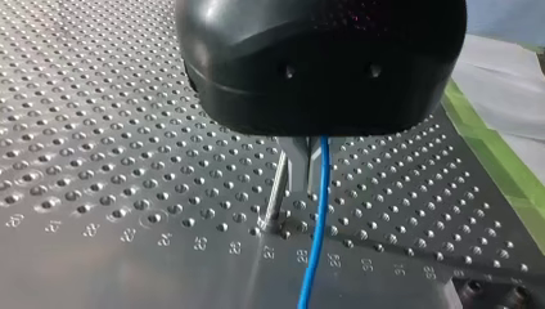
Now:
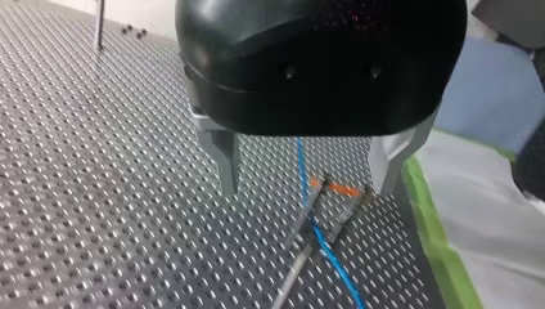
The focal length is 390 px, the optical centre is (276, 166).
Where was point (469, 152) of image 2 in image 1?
[491, 47]
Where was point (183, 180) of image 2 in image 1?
[157, 75]
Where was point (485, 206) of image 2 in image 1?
[517, 92]
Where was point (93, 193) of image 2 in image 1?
[45, 88]
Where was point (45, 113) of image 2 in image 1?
out of view
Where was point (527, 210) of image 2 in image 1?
out of view
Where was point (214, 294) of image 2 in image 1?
[200, 177]
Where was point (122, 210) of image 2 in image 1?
[82, 102]
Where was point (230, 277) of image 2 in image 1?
[221, 161]
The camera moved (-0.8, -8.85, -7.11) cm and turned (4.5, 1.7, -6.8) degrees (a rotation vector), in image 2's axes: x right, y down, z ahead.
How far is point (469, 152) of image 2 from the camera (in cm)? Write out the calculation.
In image 1: (491, 47)
Lens distortion: small
With the camera's turn undone = (491, 47) rotated by (-4.5, -1.7, 6.8) degrees = (483, 106)
Disparity in y = 106 − 152 = -46 px
Pixels from centre = 106 − 166 = -60 px
Depth = (focal length × move down − pixels from centre × move ahead) ÷ disparity = (390 × (-8.85) − (-60) × (-7.11)) ÷ (-46) = (-3451.5 − 426.6) ÷ (-46) = -3878.1 ÷ (-46) = 84.3 cm
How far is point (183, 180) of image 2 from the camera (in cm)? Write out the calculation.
In image 1: (157, 75)
Lens distortion: small
With the camera's turn undone = (157, 75) rotated by (-4.5, -1.7, 6.8) degrees = (156, 92)
Disparity in y = 92 − 180 = -88 px
Pixels from centre = 92 − 166 = -74 px
Depth = (focal length × move down − pixels from centre × move ahead) ÷ disparity = (390 × (-8.85) − (-74) × (-7.11)) ÷ (-88) = (-3451.5 − 526.14) ÷ (-88) = -3977.64 ÷ (-88) = 45.2 cm
